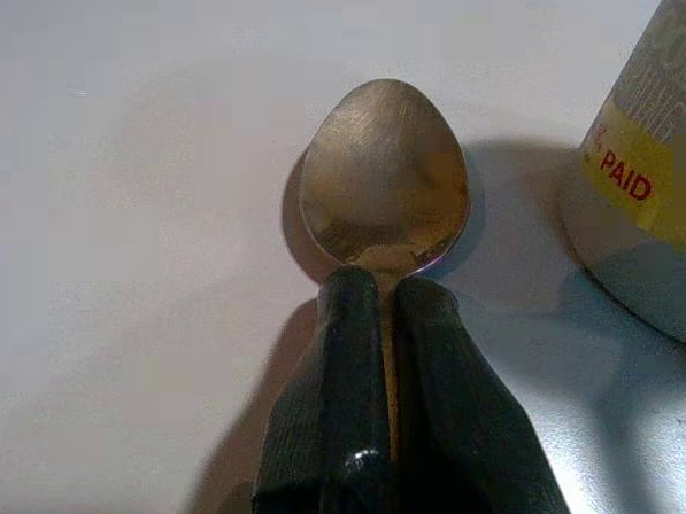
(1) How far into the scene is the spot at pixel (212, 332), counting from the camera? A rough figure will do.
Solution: About 11 cm from the camera.
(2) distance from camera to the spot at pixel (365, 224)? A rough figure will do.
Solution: Approximately 12 cm.
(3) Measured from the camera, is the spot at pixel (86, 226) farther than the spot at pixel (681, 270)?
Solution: yes
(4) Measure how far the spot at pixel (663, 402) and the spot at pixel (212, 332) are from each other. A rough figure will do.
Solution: 10 cm
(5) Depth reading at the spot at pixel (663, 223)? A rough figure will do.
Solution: It's about 10 cm away.
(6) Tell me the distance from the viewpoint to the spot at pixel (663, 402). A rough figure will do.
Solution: The spot at pixel (663, 402) sits about 10 cm away.
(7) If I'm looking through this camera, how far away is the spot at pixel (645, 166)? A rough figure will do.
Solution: I'd say 10 cm.
